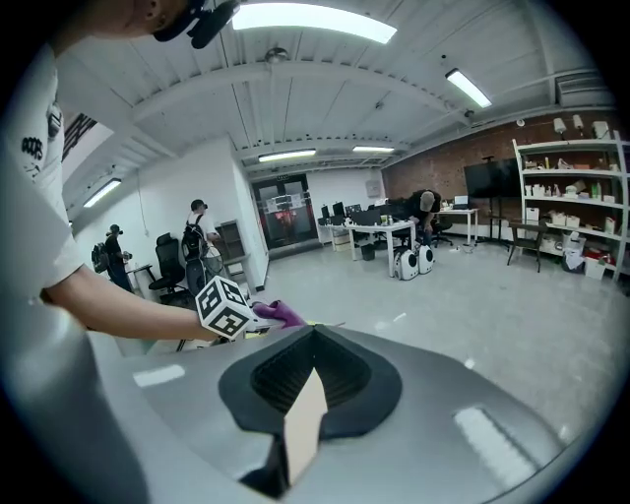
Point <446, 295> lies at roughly 1266 millimetres from the camera.
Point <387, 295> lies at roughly 1594 millimetres from the camera.
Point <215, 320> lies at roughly 193 millimetres from the camera.
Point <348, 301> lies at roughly 1667 millimetres from the camera.
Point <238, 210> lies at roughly 2048 millimetres from the camera.
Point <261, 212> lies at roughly 4118 millimetres from the camera.
